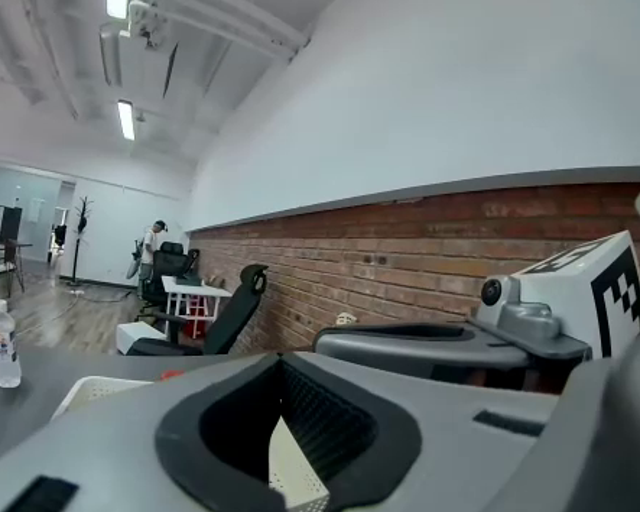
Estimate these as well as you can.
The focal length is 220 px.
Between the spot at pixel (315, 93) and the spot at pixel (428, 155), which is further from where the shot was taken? The spot at pixel (315, 93)
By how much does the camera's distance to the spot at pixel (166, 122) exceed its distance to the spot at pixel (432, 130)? 2.18m
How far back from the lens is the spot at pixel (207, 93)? 2.22m
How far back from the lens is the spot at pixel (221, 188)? 2.26m
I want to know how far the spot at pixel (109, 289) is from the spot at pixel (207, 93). 3.99m
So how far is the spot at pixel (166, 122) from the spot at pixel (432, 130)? 4.18m
